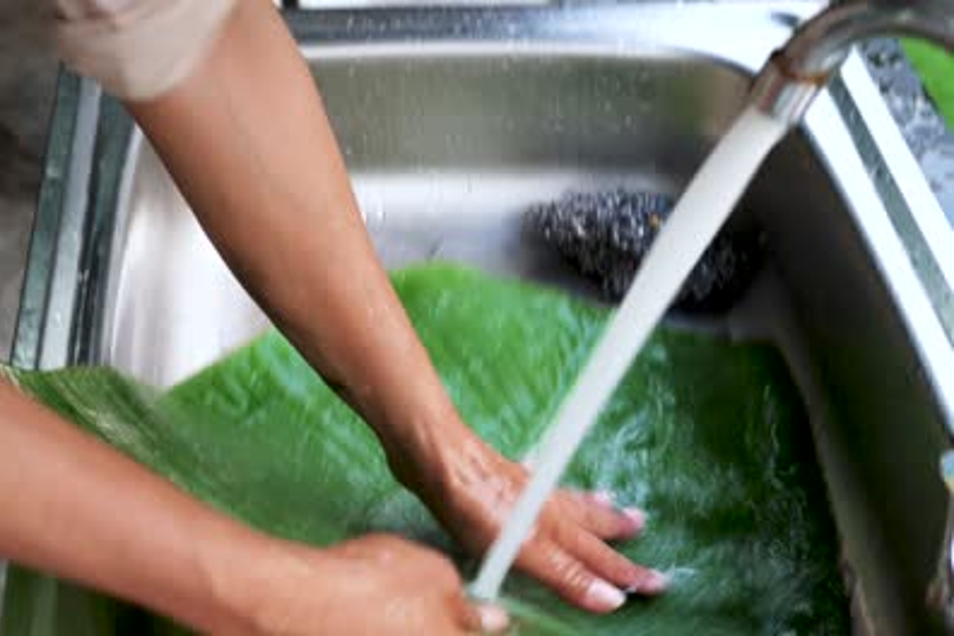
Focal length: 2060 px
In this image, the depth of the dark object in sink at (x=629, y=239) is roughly 1.41 m.
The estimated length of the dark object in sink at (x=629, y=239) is 0.16 m.
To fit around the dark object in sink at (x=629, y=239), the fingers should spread 0.08 m.
